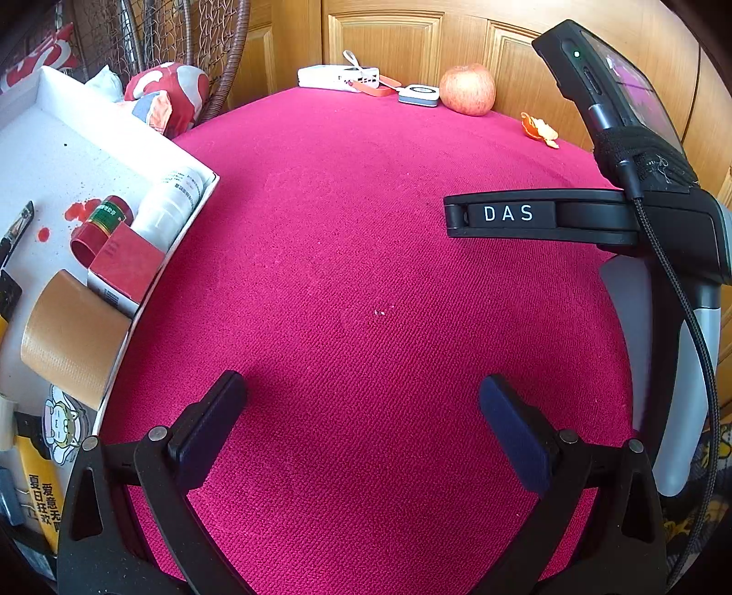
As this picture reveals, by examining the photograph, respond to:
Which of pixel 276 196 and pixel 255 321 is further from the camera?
pixel 276 196

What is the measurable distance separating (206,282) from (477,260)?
0.524 feet

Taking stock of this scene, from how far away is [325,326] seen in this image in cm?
13.1

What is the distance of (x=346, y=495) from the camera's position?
0.287ft

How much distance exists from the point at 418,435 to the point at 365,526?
4.3 cm

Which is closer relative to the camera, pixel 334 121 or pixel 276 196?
pixel 276 196

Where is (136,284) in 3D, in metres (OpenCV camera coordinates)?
(-0.111, -0.007, 0.105)

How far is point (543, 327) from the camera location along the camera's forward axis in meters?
0.129

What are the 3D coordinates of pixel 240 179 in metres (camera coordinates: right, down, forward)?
(-0.106, -0.104, 0.212)

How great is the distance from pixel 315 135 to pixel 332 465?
0.967ft

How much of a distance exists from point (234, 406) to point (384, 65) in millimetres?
571

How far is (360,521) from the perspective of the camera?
0.081 m

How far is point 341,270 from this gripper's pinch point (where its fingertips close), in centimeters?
5.5

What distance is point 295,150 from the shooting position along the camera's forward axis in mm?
241

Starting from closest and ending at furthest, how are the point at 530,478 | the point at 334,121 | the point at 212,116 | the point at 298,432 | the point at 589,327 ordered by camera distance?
the point at 530,478 < the point at 298,432 < the point at 589,327 < the point at 334,121 < the point at 212,116

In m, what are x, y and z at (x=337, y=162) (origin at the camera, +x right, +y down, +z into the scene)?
(-0.021, -0.118, 0.222)

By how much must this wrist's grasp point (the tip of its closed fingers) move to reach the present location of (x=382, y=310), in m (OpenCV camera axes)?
(0.010, -0.030, 0.006)

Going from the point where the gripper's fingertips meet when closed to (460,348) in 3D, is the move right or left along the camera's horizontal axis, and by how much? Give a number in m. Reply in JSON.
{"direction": "right", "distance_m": 0.046}

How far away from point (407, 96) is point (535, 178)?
0.231m

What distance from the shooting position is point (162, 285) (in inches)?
5.70

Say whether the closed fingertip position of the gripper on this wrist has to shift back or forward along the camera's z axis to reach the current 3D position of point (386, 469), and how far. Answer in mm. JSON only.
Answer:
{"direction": "back", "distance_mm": 37}

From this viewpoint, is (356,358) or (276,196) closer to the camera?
(356,358)

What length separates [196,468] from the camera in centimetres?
6.0

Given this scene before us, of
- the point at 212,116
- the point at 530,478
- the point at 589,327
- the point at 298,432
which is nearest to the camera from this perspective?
the point at 530,478

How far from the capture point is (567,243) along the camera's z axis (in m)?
0.168

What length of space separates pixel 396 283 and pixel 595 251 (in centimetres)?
17.4

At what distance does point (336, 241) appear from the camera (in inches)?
6.42
